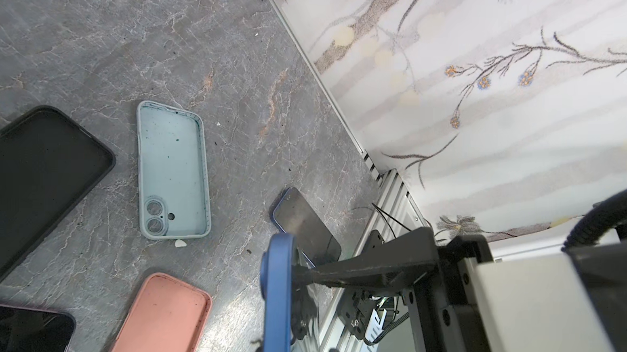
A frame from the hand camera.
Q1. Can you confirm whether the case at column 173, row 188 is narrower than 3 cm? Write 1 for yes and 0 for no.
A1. 0

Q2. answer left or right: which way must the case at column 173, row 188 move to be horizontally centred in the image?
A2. right

